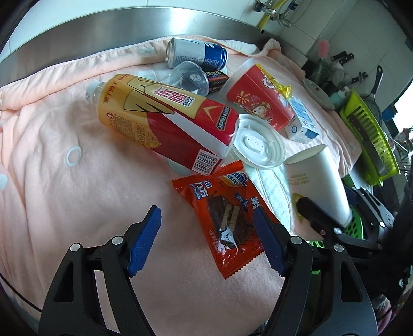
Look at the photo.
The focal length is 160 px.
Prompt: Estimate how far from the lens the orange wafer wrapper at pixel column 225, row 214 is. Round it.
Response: 14 cm

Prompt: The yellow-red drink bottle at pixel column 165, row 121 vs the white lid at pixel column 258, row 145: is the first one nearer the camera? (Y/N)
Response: Y

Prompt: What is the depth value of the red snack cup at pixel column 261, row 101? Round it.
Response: 22 cm

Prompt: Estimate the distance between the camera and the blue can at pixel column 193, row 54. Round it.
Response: 23 cm

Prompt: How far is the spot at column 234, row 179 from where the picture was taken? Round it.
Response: 15 cm

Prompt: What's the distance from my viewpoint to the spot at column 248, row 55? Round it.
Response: 42 cm

